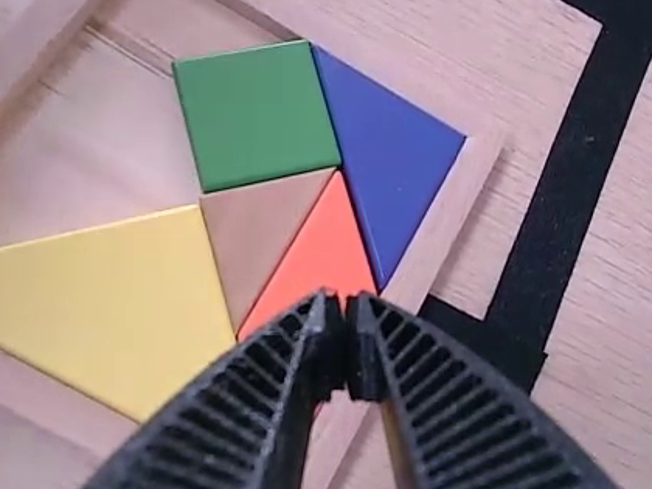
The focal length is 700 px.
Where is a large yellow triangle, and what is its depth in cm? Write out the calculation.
Location: (81, 298)
Edges: (54, 236), (89, 397)
Apparent size = √((89 - 54)² + (397 - 236)²) = 165 px
Physical size ≈ 3.7 cm
Distance = focal length × physical size / apparent size = 700 × 3.7 / 165 = 15.7 cm
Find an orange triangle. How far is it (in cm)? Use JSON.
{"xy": [319, 264], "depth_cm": 17.3}
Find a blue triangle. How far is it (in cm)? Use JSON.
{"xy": [384, 151], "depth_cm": 18.6}
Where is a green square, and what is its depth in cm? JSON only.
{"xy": [256, 114], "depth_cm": 18.0}
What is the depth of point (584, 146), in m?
0.208
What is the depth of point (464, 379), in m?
0.102
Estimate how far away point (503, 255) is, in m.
0.193
